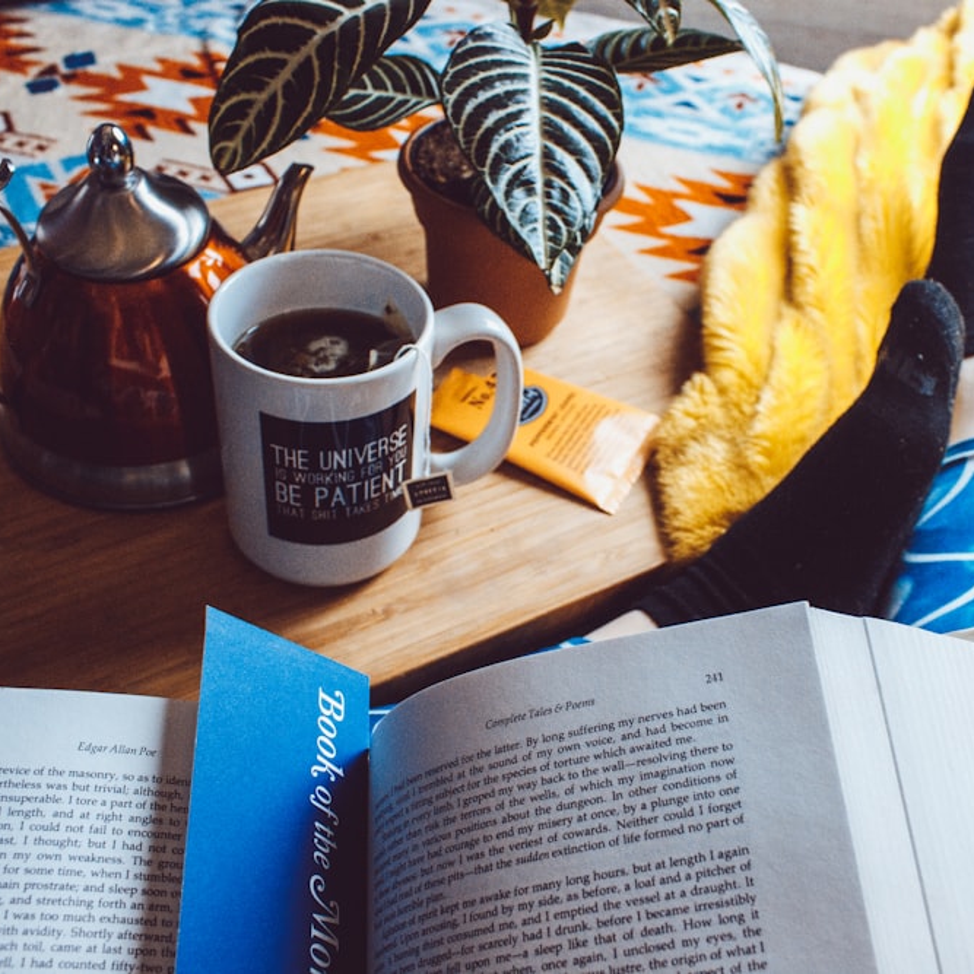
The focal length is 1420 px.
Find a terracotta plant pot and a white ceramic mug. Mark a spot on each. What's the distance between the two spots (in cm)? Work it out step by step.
Terracotta plant pot: pixel (487, 259), depth ≈ 60.6 cm
White ceramic mug: pixel (342, 422), depth ≈ 48.3 cm
Gap across the image ≈ 8.4 cm
Depth gap = 60.6 - 48.3 = 12.3 cm
Distance = √(gap across the image² + depth gap²) = √(8.4² + 12.3²) = 14.9 cm
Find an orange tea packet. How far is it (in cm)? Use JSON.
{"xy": [557, 432], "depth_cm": 61.9}
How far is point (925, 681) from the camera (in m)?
0.47
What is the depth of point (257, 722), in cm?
46.8
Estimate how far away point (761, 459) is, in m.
0.67
